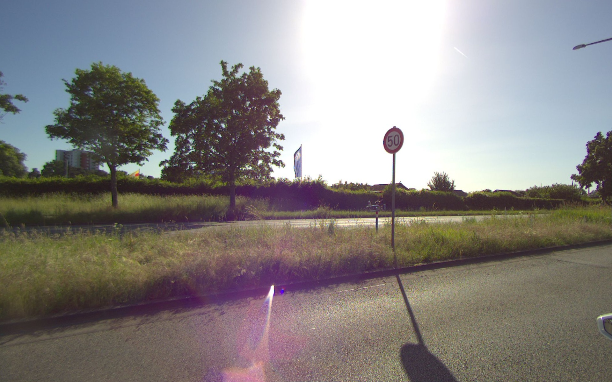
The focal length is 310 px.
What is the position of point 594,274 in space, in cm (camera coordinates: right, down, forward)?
(560, 154, 613)

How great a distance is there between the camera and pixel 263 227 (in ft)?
26.5

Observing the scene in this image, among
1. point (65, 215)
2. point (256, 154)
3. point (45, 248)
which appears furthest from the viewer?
point (256, 154)

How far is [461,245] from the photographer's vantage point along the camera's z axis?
802cm

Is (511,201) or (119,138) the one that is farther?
(511,201)

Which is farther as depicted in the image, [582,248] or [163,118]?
[163,118]

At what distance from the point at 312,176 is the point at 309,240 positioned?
86.9ft

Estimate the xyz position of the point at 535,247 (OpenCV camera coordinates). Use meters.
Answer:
(6.67, 1.53, 9.24)

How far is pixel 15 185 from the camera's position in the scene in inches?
1163

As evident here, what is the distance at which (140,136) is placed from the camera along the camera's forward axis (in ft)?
72.7

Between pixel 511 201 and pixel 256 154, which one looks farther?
pixel 511 201

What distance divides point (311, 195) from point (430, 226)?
2361 cm

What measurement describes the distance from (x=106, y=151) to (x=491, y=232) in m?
24.5

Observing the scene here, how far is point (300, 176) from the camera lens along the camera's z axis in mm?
34050

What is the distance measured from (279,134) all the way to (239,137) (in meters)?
3.42

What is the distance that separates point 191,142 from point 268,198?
1018cm

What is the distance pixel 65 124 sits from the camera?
2041 centimetres

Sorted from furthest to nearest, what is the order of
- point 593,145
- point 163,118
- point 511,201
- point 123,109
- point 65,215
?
point 593,145 → point 511,201 → point 163,118 → point 123,109 → point 65,215

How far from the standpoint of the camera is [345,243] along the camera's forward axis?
647 cm

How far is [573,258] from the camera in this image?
306 inches

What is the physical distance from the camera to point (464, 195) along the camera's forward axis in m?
45.4

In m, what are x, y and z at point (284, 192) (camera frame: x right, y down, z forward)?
(-2.58, -0.10, 33.59)

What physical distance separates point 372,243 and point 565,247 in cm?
693
